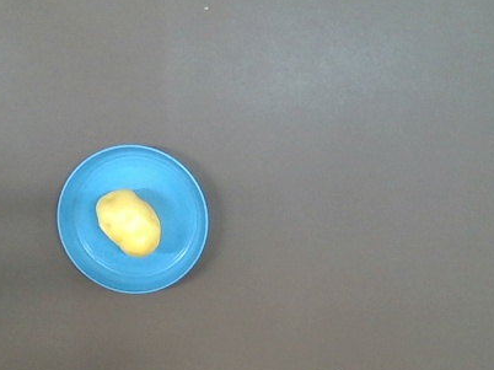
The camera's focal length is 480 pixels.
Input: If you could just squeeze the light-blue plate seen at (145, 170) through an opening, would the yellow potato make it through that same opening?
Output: yes
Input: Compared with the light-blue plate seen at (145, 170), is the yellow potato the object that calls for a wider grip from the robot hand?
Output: no
